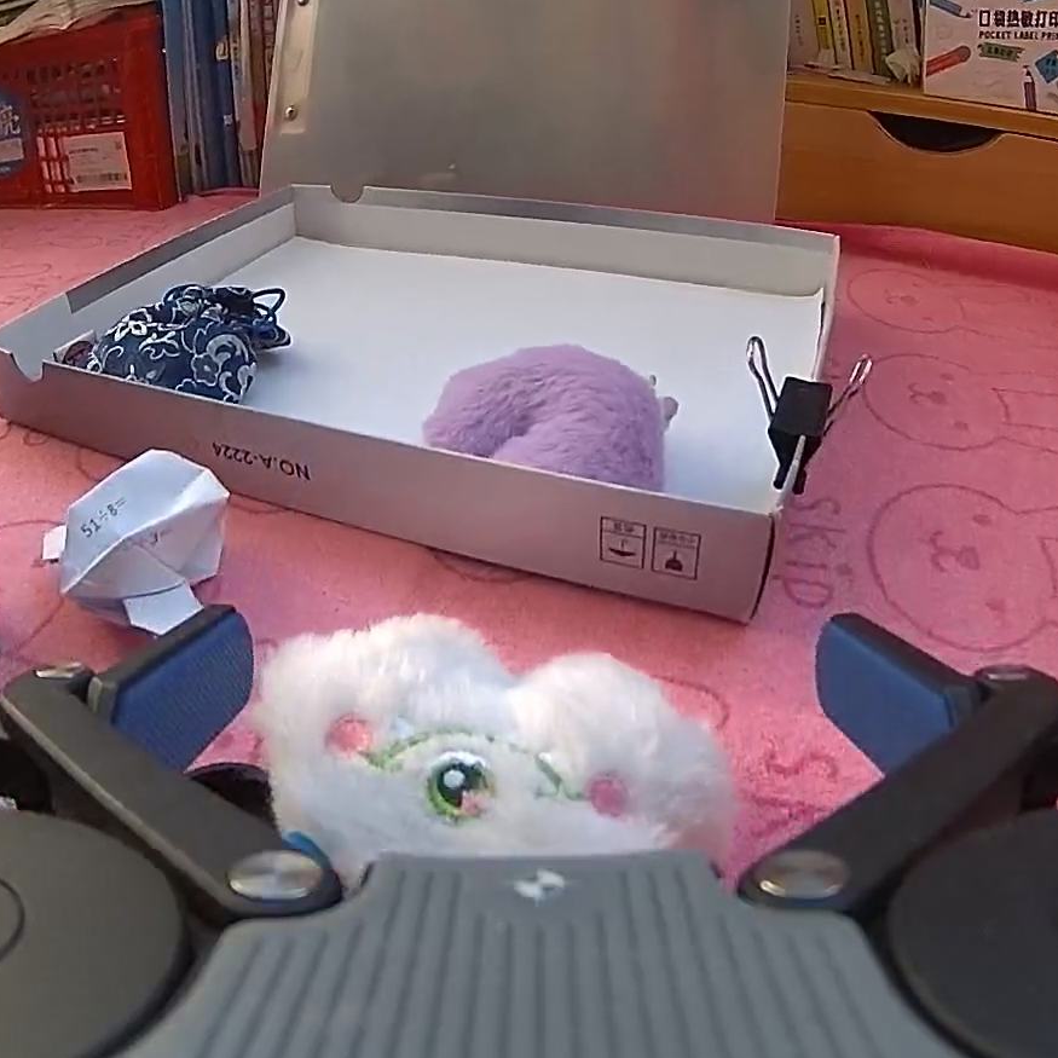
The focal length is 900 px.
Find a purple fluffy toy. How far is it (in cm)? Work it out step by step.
Position in the image: (555, 408)
Edge pixels: (445, 385), (665, 429)
Size in pixels = √((665 - 445)² + (429 - 385)²) = 224 px
Physical size ≈ 7.0 cm
Depth = focal length × physical size / size in pixels = 900 × 7.0 / 224 = 28.1 cm
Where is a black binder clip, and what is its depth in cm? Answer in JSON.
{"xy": [804, 408], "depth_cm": 25.3}
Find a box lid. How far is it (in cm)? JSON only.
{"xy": [568, 36], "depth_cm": 47.0}
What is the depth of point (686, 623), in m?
0.228
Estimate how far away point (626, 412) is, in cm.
25.5
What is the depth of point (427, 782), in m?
0.139
